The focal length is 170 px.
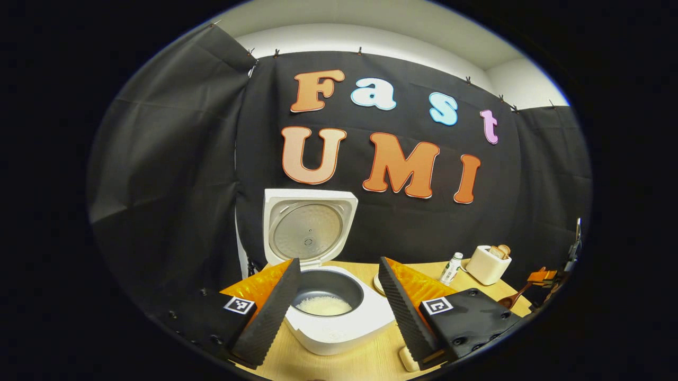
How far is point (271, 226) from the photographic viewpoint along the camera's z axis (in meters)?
0.315

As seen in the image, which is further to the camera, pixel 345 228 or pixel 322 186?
pixel 322 186

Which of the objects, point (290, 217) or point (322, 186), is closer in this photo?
point (290, 217)

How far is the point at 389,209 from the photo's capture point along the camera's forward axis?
0.792 m

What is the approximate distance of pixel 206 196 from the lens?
1.975 feet

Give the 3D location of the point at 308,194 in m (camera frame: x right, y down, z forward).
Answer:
(-0.064, 0.008, 0.335)

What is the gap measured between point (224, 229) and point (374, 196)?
79.9cm

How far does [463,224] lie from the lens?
779 mm

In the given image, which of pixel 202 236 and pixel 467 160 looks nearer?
pixel 202 236

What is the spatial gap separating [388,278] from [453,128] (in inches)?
38.81

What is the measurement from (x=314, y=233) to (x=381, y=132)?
63.7cm

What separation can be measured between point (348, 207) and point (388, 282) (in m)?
0.295

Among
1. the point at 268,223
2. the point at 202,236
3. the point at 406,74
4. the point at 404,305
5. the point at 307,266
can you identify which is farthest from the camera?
the point at 406,74

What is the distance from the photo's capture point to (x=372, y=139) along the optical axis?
0.763 metres

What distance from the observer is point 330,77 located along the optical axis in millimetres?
758

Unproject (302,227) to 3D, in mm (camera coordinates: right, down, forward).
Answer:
(-84, 93, 361)

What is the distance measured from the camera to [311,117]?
0.780 meters

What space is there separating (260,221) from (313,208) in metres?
0.669

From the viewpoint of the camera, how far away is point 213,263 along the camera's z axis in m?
0.587

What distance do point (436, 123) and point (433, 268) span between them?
2.832ft

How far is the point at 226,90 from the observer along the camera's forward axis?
2.021ft

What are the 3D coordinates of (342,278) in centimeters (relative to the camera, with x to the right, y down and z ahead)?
(0.7, 28.4, 42.7)

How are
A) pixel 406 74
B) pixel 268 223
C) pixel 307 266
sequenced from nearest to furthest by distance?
1. pixel 268 223
2. pixel 307 266
3. pixel 406 74
